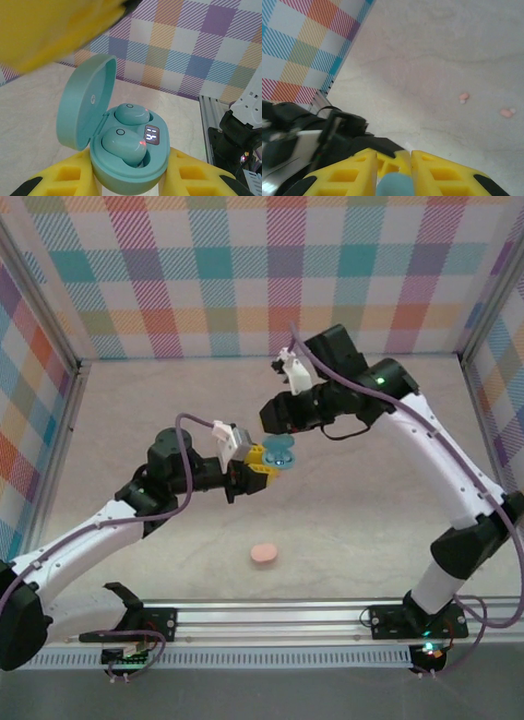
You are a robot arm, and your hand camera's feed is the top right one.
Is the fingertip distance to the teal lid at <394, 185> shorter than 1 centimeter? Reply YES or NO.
NO
